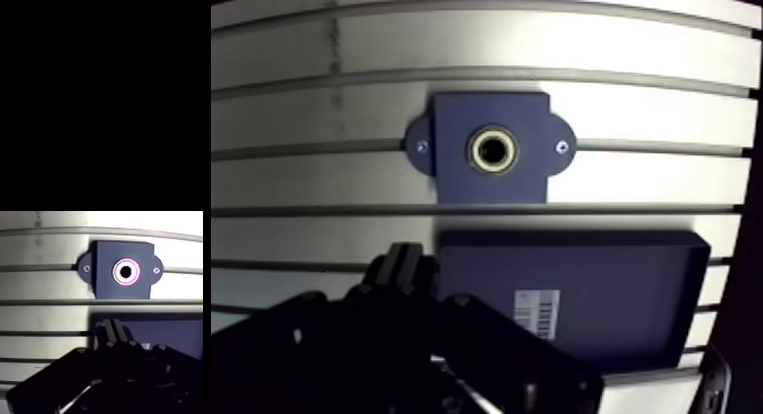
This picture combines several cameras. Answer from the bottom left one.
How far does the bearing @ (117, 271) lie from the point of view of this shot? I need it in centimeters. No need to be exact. About 27 cm.
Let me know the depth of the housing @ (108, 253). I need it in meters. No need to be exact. About 0.27 m.
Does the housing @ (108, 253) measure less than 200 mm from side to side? Yes.
